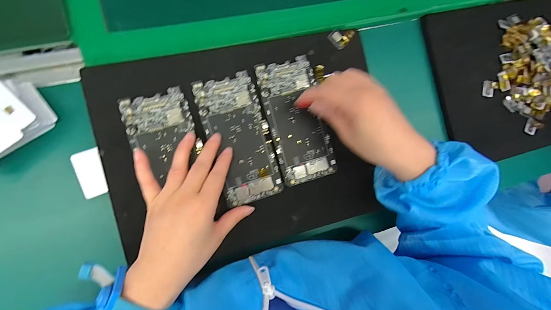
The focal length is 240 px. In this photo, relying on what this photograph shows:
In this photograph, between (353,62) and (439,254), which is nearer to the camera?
(439,254)

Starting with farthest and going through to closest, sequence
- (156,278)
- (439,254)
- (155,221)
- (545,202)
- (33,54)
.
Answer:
(545,202)
(33,54)
(439,254)
(155,221)
(156,278)

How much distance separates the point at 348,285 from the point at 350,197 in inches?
5.64

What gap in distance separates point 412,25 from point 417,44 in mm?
31

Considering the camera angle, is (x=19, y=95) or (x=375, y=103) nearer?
(x=375, y=103)

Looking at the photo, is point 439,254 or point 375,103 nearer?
point 375,103

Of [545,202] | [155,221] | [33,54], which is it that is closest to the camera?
[155,221]

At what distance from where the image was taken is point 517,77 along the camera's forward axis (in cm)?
39.3

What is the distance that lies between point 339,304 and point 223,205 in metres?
0.160

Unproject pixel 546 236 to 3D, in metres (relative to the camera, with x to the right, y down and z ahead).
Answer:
(0.636, 0.192, 0.559)

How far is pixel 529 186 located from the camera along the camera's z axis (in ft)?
1.810

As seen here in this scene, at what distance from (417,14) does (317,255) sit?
1.237 ft

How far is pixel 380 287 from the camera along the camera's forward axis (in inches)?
8.27

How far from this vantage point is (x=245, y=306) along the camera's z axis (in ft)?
0.674

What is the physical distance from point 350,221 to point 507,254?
16.8cm

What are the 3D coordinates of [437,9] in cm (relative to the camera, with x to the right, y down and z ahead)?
(25.2, -22.5, 36.9)

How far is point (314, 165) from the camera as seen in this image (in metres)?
0.307

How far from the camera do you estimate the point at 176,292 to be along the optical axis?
224 mm

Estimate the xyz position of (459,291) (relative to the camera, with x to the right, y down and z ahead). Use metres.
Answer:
(0.167, 0.123, 0.216)

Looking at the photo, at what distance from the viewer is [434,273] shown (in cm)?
23.9

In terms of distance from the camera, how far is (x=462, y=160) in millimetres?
244

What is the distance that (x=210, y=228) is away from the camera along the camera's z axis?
0.801ft

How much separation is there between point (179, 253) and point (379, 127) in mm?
223
